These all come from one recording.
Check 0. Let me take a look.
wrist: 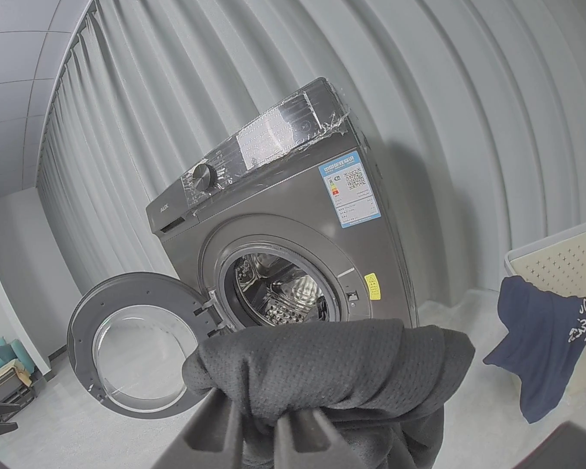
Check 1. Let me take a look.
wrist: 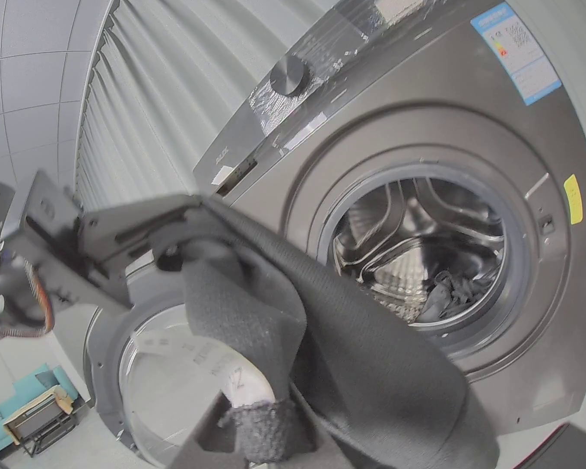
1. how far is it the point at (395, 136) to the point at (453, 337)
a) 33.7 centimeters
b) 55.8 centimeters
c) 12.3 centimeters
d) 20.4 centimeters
a
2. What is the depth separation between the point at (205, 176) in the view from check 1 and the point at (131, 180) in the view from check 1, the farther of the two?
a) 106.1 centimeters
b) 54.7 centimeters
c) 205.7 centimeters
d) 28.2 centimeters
a
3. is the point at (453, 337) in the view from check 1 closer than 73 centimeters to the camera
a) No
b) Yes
b
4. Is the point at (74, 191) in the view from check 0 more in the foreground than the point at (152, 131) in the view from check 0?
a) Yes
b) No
b
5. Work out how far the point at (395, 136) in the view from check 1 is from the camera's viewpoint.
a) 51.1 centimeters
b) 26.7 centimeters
b
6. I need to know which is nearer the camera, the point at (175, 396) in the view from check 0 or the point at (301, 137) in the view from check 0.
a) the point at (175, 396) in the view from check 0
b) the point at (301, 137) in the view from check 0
b
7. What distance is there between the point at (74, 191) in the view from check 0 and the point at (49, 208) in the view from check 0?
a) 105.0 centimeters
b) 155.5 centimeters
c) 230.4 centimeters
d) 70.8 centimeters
b
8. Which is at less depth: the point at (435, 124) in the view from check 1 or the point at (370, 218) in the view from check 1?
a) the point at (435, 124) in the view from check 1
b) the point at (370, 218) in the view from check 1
a
